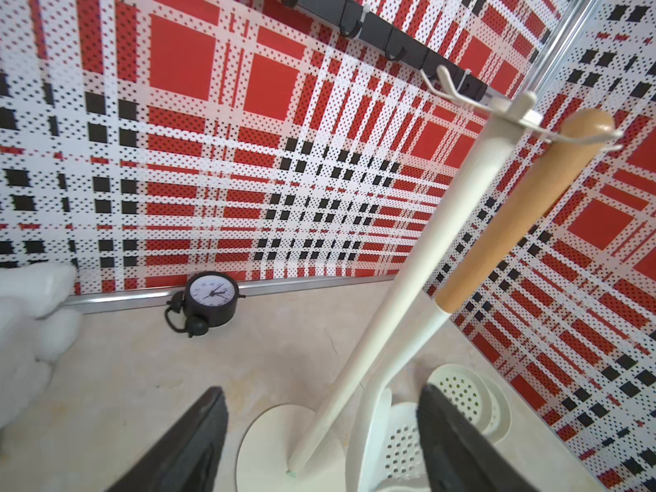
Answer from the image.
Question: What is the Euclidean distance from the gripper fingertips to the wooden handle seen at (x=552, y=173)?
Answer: It measures 0.145 m.

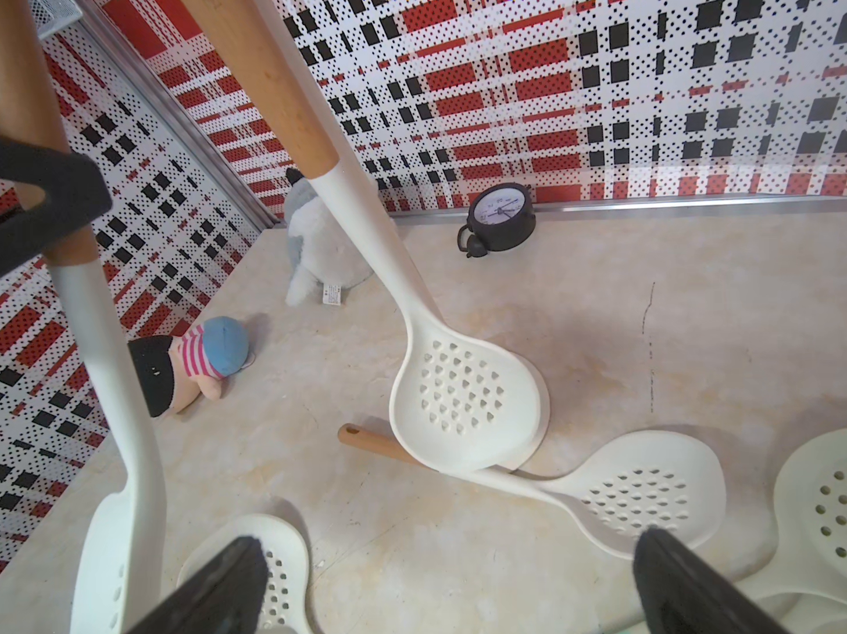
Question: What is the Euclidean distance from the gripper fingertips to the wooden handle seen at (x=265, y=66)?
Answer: It measures 0.165 m.

